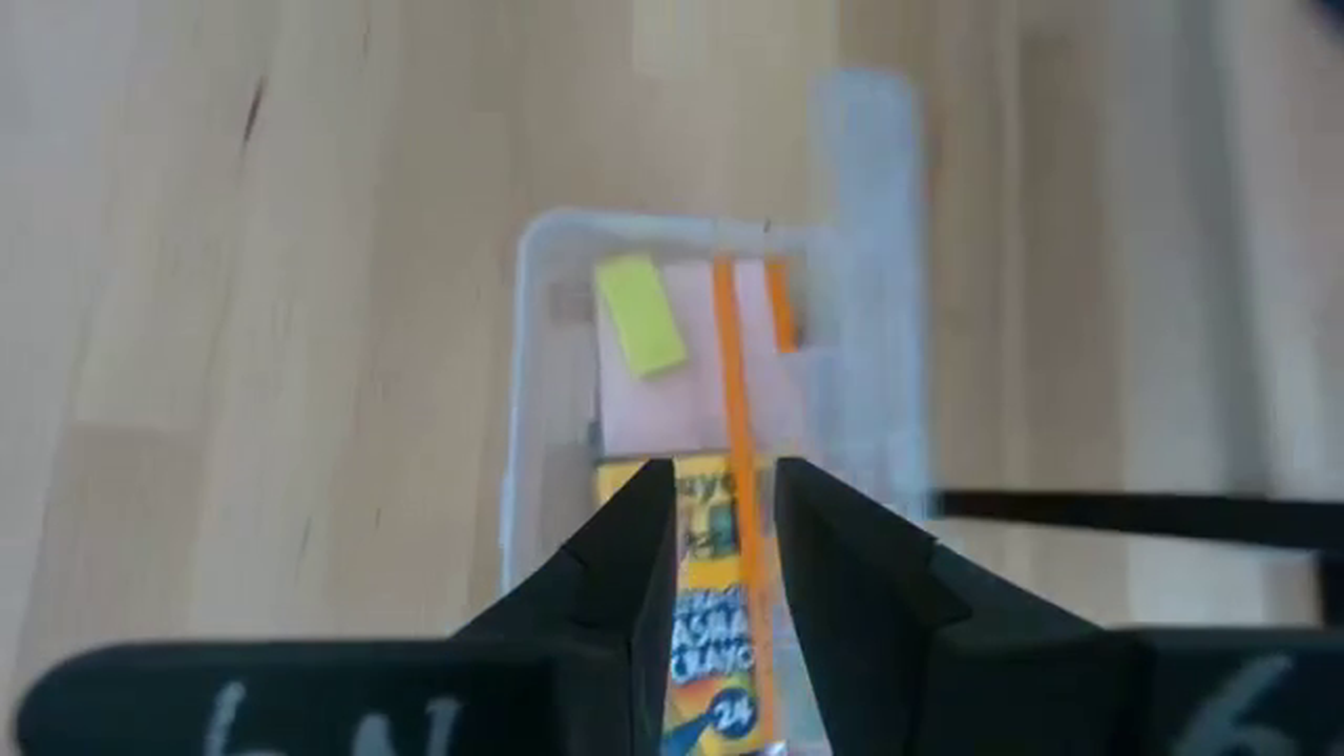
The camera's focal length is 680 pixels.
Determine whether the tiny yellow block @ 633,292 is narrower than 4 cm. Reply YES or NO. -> YES.
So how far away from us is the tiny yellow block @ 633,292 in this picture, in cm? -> Maybe 27 cm.
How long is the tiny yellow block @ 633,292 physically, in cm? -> Looks like 5 cm.
